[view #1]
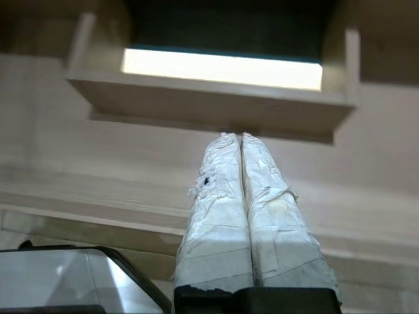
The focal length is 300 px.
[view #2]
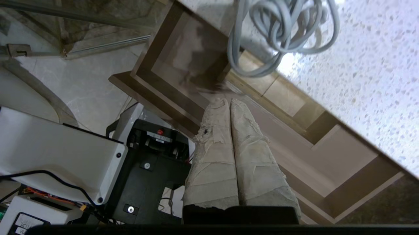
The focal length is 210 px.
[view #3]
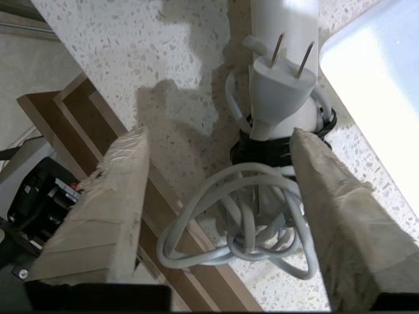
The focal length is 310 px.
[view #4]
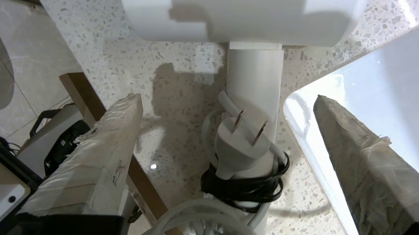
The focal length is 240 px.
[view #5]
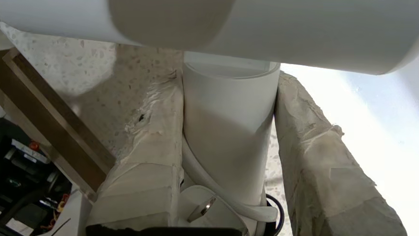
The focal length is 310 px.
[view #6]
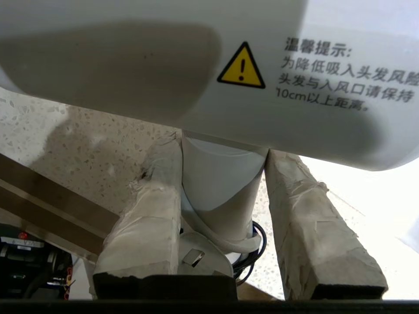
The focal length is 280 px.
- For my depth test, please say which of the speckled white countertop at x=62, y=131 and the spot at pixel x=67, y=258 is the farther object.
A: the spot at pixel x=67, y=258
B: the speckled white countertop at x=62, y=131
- A
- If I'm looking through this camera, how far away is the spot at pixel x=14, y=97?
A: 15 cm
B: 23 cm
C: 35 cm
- B
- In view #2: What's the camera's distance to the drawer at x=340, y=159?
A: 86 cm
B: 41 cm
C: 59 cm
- A
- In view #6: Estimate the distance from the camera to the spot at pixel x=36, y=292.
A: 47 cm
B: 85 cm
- B
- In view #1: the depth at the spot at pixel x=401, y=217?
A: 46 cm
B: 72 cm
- A
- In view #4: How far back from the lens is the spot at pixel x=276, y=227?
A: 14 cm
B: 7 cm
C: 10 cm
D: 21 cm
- D
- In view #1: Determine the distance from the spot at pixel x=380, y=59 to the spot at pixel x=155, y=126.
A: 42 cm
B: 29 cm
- A
